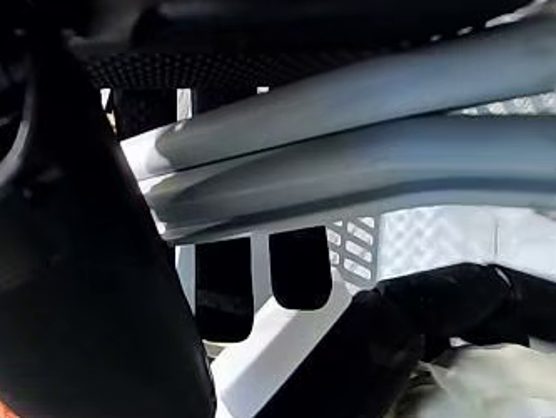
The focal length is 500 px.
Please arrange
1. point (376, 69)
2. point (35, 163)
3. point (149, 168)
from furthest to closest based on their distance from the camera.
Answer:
point (149, 168), point (376, 69), point (35, 163)

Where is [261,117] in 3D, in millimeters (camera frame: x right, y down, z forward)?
(-3, -15, 84)

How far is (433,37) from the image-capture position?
72 millimetres

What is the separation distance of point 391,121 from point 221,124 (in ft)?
0.09

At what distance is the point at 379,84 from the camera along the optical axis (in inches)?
2.95

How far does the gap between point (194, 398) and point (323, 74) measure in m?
0.05

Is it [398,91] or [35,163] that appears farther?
[398,91]

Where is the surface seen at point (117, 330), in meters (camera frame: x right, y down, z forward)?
(-0.021, 0.016, 0.064)

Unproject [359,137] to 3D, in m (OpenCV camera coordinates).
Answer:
(0.012, -0.010, 0.079)

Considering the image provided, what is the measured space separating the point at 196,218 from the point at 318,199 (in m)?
0.02

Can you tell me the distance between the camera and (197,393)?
8.1 centimetres

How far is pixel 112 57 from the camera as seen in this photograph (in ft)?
0.20

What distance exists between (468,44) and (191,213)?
51mm

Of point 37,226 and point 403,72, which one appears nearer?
point 37,226

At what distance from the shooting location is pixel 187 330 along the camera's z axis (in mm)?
75

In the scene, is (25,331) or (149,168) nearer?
(25,331)

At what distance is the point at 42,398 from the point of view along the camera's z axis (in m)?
0.07

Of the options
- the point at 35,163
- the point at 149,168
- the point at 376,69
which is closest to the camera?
the point at 35,163

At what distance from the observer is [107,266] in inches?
2.33

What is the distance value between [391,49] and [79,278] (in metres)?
0.05

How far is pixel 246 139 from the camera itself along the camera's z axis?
87 millimetres

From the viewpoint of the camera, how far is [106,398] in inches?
2.74

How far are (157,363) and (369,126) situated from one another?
0.05 metres
